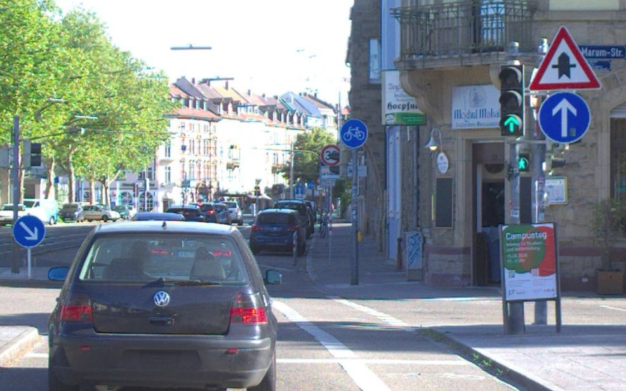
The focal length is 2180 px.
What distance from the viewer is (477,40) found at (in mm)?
41449

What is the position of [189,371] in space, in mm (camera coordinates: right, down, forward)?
(-857, 1207, 15061)

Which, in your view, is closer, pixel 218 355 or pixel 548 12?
pixel 218 355

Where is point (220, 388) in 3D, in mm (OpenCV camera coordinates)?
(-651, 1358, 15353)

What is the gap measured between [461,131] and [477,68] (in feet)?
6.43

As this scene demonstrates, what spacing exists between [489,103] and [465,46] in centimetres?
133

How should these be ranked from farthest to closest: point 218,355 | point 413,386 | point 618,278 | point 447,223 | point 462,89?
point 447,223 > point 462,89 > point 618,278 > point 413,386 > point 218,355

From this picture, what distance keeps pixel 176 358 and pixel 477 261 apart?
2655cm

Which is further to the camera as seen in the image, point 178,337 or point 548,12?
point 548,12

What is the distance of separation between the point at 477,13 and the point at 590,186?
411 centimetres

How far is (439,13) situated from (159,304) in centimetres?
3298

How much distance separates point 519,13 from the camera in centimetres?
4140

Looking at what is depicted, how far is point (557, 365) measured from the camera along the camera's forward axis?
21035mm

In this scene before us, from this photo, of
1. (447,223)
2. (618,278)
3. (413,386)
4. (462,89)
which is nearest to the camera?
(413,386)

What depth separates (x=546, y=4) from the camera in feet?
132

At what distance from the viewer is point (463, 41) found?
4166 centimetres

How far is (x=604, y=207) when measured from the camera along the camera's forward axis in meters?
40.0

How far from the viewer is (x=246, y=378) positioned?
15.3 metres

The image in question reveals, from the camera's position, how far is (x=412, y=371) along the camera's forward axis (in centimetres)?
2110

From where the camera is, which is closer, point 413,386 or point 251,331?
point 251,331

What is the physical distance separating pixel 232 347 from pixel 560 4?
2576cm

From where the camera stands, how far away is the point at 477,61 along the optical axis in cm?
4007

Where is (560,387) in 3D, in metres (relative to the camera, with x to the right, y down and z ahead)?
(2.08, 1.60, 18.35)
